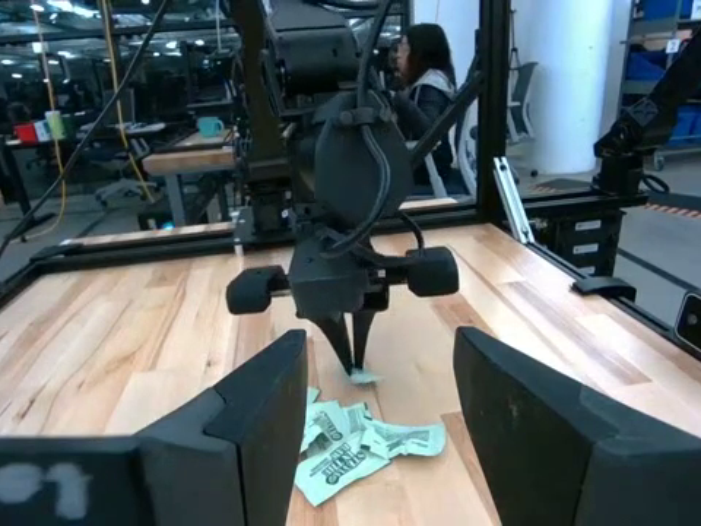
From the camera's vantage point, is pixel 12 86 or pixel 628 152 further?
pixel 12 86

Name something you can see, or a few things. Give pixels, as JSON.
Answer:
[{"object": "person", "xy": [427, 81]}]

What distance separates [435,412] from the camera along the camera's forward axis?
0.359 meters

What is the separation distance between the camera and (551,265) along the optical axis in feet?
2.057

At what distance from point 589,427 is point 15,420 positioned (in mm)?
471

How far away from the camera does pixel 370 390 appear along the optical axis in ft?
1.294

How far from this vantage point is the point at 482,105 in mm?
785

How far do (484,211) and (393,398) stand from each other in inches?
20.86

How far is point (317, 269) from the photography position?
1.078ft

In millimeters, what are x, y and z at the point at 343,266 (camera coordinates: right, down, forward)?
(-5, 3, 329)

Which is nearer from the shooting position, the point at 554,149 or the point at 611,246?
the point at 611,246

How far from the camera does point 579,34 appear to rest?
13.186 ft

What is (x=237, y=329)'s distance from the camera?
0.521m

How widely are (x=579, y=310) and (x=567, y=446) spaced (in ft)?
1.612

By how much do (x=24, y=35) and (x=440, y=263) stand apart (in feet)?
16.415

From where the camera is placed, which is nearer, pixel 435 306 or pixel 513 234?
pixel 435 306

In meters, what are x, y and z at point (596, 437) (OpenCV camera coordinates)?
(0.031, 0.022, 0.059)

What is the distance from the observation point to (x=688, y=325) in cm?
42.2
